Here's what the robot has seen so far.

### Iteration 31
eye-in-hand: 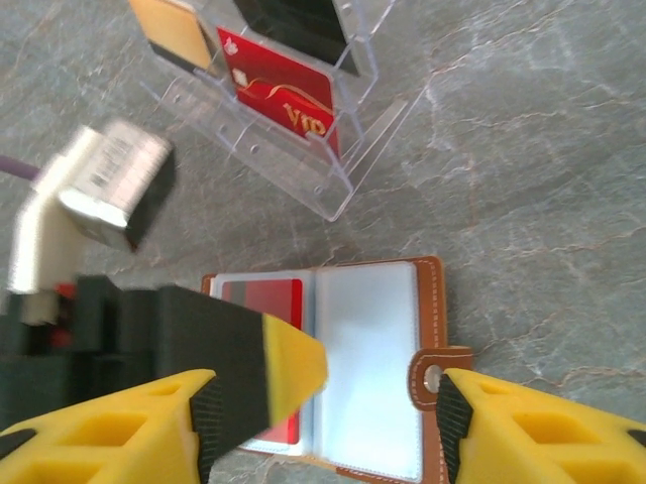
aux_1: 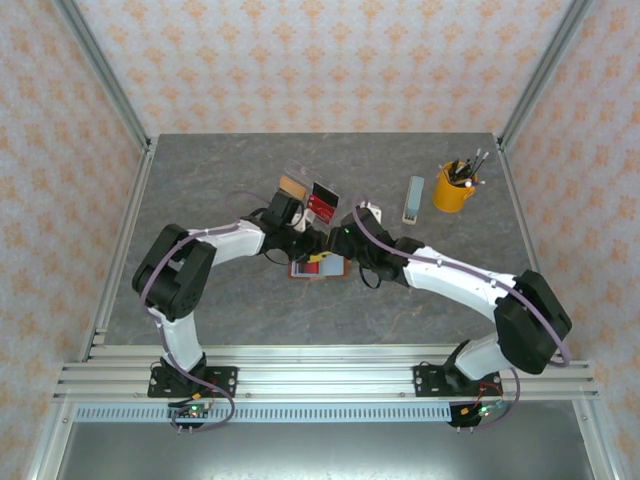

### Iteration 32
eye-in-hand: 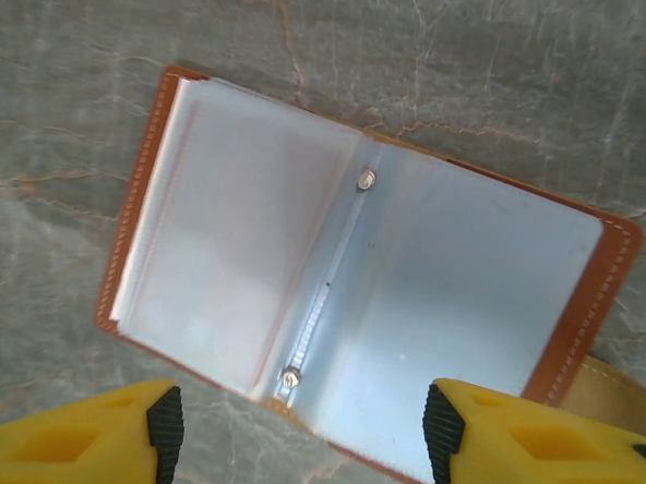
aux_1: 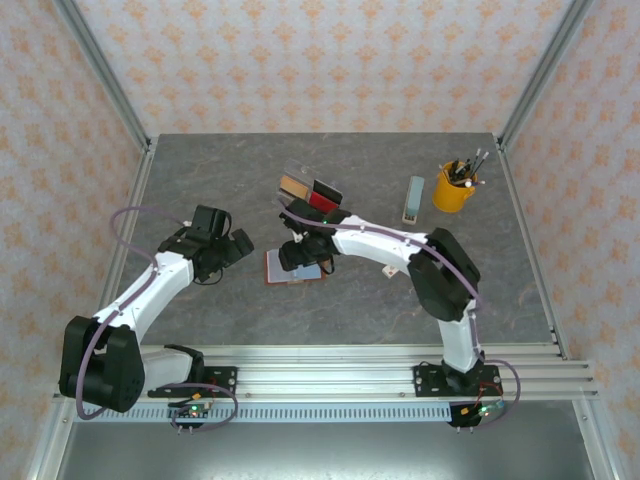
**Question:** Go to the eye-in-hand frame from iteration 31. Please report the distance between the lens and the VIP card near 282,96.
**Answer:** Approximately 204 millimetres

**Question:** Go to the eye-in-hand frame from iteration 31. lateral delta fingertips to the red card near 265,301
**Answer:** 35 millimetres left

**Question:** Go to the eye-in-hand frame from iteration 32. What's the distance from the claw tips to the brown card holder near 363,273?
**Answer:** Approximately 52 millimetres

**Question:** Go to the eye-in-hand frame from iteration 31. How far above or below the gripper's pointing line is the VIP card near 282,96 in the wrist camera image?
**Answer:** 50 millimetres up

